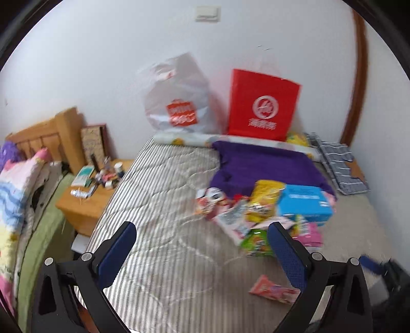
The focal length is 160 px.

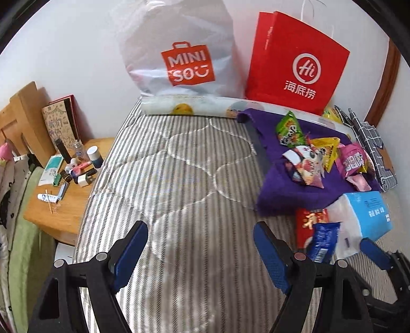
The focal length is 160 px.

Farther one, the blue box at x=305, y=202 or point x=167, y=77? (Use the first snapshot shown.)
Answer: point x=167, y=77
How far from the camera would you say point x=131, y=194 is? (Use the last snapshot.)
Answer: 19.6 cm
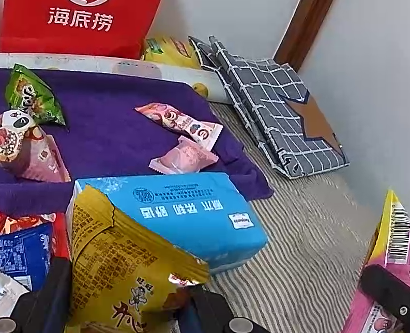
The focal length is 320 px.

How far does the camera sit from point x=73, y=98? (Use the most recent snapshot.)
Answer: 38.1 cm
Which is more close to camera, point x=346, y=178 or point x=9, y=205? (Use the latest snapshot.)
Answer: point x=9, y=205
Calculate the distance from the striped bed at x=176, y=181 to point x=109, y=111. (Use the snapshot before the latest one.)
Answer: 43.5 cm
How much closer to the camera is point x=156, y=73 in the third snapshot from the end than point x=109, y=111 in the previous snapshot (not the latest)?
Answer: 11.0 cm
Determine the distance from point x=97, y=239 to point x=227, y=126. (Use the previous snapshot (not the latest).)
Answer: 29.2 cm
